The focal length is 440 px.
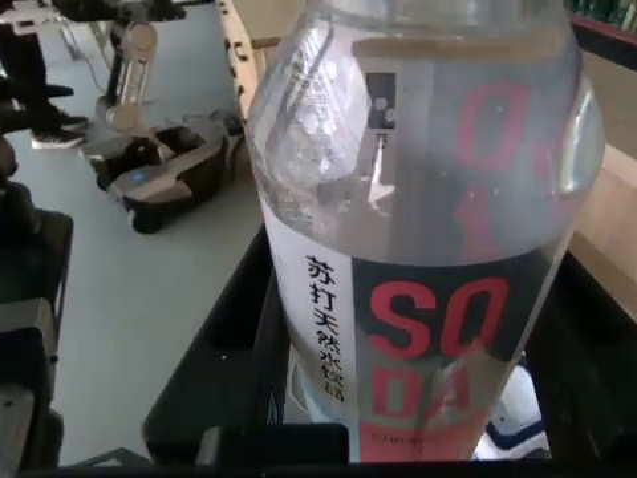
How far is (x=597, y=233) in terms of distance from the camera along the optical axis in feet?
2.106

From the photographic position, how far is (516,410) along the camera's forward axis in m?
0.431

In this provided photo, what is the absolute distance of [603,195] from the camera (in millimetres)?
611

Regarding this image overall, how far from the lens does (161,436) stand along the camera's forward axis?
6.7 centimetres

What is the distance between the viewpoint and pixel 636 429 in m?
0.061

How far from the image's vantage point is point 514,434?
414mm

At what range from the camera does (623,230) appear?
1.977 ft
